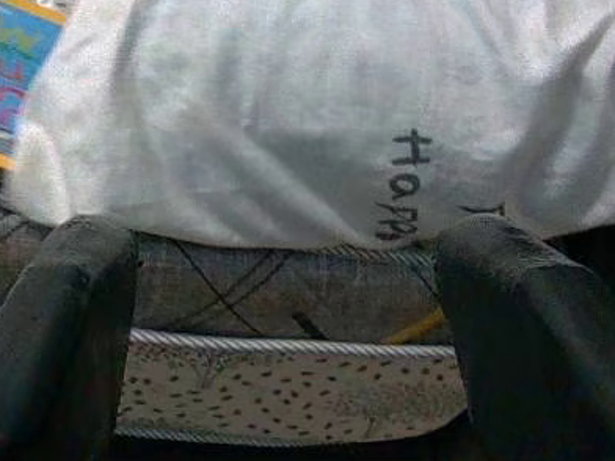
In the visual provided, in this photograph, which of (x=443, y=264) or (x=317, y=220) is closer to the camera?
(x=443, y=264)

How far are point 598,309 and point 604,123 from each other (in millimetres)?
267

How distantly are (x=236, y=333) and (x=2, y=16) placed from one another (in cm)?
25.1

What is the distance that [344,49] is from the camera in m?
0.30

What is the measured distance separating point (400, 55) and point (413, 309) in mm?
168

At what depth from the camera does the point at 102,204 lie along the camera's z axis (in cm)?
29.9

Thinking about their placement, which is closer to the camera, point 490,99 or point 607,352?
point 607,352

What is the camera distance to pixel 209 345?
14.80 inches

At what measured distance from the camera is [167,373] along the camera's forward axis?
406 millimetres

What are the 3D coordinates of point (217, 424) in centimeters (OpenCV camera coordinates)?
(-6.6, 14.0, 47.0)

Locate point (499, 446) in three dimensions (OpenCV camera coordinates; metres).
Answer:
(0.024, 0.028, 0.087)

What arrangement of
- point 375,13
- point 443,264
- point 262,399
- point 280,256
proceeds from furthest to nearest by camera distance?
point 262,399 > point 280,256 > point 375,13 > point 443,264

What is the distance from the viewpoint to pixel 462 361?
0.334 feet

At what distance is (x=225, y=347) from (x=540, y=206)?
189 mm

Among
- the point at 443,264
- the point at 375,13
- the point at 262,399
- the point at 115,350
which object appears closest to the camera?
the point at 115,350

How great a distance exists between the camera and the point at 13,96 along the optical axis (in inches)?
13.44

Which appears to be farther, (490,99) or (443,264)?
(490,99)

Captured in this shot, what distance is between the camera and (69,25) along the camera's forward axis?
31.3 cm

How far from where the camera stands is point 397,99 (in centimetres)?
30.2

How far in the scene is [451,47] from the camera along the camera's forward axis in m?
0.30

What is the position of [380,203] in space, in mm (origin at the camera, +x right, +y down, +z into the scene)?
(36, -14, 331)

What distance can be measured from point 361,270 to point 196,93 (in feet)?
0.47

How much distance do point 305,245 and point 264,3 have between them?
0.415 feet
